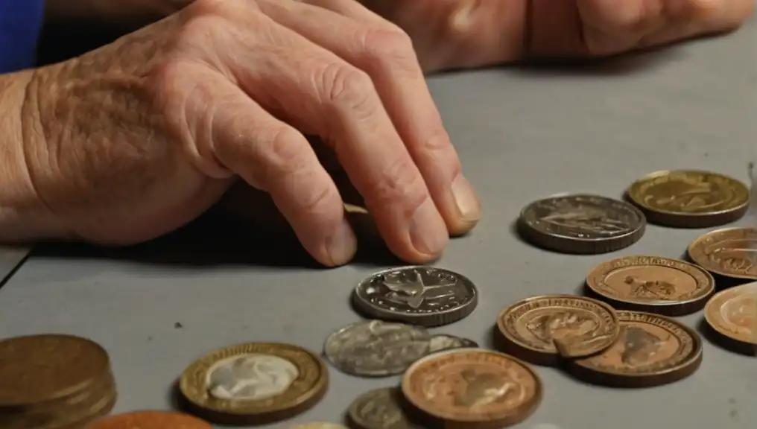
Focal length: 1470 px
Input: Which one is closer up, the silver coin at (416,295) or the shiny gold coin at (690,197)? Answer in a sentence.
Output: Looking at the silver coin at (416,295) and the shiny gold coin at (690,197), the camera sits closer to the silver coin.
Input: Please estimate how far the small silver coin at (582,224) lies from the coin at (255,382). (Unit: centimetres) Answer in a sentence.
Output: Measured point to point, the small silver coin at (582,224) and the coin at (255,382) are 11cm apart.
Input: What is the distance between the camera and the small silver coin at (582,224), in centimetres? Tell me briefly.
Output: The depth of the small silver coin at (582,224) is 35cm.
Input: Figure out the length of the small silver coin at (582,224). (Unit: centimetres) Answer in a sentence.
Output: Lengthwise, the small silver coin at (582,224) comes in at around 3cm.
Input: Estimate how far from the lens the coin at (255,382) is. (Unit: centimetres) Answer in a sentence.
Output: Looking through the camera, the coin at (255,382) is about 28cm away.
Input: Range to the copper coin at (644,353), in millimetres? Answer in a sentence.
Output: Along the camera's viewing axis, the copper coin at (644,353) is 292mm out.
